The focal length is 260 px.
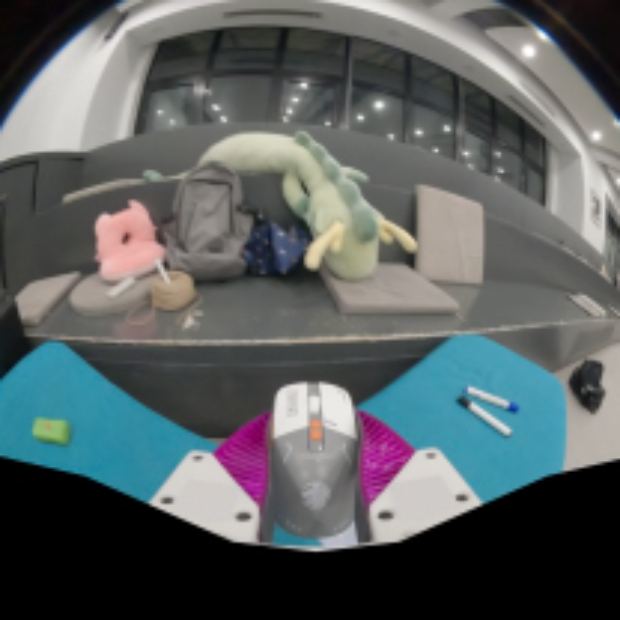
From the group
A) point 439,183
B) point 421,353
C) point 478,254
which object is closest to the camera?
point 421,353

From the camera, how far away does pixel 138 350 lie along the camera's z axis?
0.539 meters

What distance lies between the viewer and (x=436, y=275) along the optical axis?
115.3 centimetres

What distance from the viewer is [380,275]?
1020mm

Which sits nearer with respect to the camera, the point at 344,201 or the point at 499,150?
the point at 344,201

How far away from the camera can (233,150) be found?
950 millimetres

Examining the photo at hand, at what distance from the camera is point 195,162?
1286mm

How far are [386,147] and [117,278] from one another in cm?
172.0

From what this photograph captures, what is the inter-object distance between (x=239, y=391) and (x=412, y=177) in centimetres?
174.8

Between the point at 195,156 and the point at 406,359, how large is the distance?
5.131 ft

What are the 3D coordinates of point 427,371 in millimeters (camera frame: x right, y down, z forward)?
(266, 138, 539)

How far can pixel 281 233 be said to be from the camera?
0.905 metres

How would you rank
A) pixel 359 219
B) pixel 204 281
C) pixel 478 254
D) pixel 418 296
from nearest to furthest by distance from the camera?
pixel 359 219 < pixel 418 296 < pixel 204 281 < pixel 478 254

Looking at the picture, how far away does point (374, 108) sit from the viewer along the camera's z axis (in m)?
1.969

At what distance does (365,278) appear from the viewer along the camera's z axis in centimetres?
93.0

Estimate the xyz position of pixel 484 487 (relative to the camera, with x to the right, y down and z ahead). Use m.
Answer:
(0.263, 0.269, 0.251)

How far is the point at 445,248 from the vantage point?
1129 mm

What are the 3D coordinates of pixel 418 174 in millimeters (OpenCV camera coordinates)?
(775, -982, 1577)

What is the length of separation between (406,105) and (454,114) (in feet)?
2.259

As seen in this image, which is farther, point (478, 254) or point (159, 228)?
point (478, 254)

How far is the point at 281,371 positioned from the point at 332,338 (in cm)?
15.0

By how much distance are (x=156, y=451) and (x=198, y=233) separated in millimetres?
730

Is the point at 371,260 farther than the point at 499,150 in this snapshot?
No
